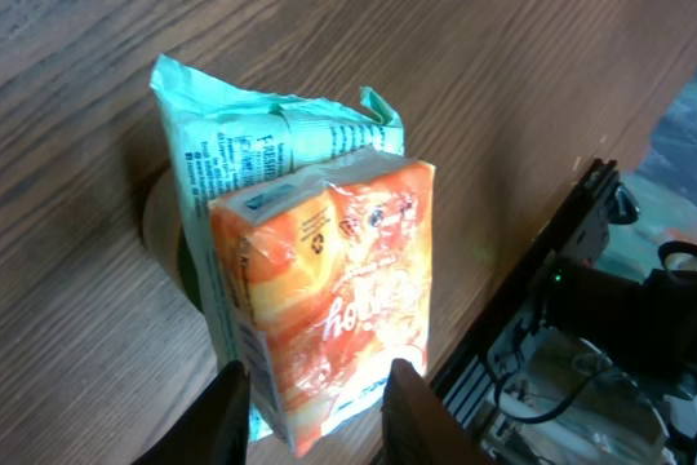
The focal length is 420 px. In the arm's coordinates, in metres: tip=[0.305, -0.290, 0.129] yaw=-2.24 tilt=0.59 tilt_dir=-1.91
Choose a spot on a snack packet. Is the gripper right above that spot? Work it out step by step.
Snack packet: at (324, 231)
Spot straight below the gripper: (285, 362)
Gap right in the picture ≈ 0.009 m
Gap up in the picture ≈ 0.032 m
Picture right, in the arm's axes = (cos(yaw), sin(yaw)) = (cos(-2.24), sin(-2.24)) = (-0.620, -0.784)
Picture up, in the arm's axes = (-sin(yaw), cos(yaw)) = (0.784, -0.620)
Move = gap right × picture right + gap up × picture up = 0.009 × (-0.620, -0.784) + 0.032 × (0.784, -0.620) = (0.020, -0.027) m
New position = tip + move = (0.305, -0.290) + (0.020, -0.027) = (0.325, -0.317) m
Distance to move = √(0.020² + (-0.027)²) = 0.034 m
Lined up (within 0.02 m)? 0.034 ≥ 0.02, so no
